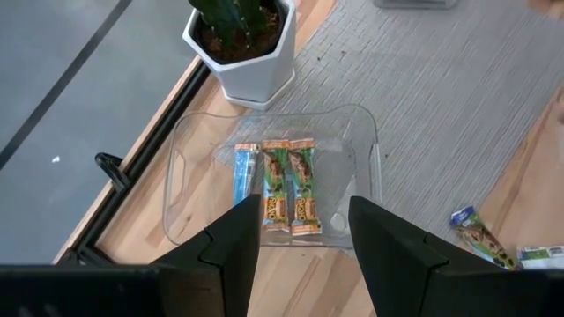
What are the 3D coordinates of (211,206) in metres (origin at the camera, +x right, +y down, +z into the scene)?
(-0.117, 0.073, 0.459)

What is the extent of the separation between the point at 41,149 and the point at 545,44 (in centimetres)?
208.3

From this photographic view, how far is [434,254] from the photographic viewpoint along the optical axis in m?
0.07

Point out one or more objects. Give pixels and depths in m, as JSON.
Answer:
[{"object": "tub", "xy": [366, 154], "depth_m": 0.445}]

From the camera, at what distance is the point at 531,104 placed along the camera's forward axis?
0.43 meters

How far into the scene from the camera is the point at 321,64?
492mm

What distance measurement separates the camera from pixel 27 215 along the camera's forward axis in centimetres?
148.9

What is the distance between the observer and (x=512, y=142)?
16.60 inches

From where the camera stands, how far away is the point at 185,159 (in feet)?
1.59

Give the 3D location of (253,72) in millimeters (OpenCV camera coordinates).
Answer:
(-40, -115, 370)

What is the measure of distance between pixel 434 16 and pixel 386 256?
545 mm

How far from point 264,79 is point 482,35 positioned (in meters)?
0.38

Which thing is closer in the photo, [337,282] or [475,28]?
[337,282]

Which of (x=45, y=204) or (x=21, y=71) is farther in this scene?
(x=21, y=71)

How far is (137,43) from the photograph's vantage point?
1.63m

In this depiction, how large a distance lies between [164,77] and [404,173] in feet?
4.85

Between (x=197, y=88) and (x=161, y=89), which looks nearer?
(x=197, y=88)

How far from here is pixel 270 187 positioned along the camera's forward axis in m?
0.43
